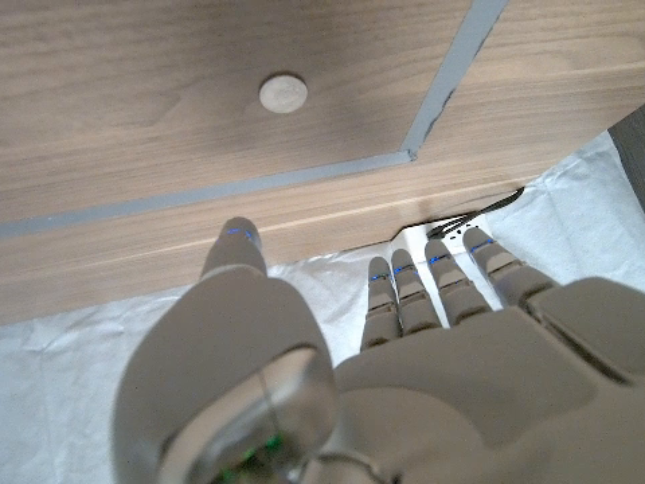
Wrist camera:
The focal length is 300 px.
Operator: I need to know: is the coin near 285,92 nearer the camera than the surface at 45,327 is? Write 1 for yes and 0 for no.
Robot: 1
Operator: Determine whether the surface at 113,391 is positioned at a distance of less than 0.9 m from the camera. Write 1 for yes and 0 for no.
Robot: 1
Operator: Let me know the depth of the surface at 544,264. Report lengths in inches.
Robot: About 19 in.
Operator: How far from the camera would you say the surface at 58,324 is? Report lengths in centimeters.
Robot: Its depth is about 46 cm.
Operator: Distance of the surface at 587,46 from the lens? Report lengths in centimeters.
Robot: Roughly 17 cm from the viewpoint.
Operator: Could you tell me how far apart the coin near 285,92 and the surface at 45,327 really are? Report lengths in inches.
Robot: I get 21 in.
